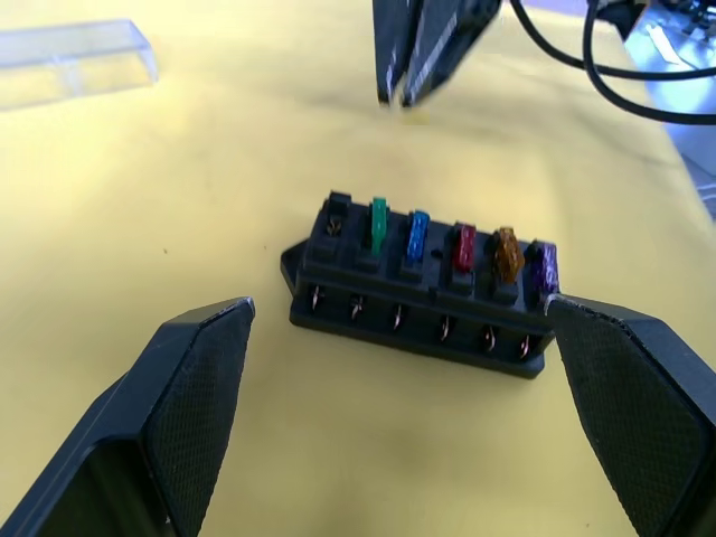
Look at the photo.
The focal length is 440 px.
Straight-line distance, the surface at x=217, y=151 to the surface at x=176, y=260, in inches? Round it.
It's about 3 in.
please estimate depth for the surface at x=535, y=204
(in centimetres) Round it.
About 22 cm.
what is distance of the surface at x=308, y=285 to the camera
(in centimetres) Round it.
Maybe 16 cm.
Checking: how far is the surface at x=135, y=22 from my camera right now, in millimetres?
Roughly 298 mm.
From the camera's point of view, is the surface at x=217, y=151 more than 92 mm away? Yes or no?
yes
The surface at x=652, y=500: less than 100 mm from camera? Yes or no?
yes
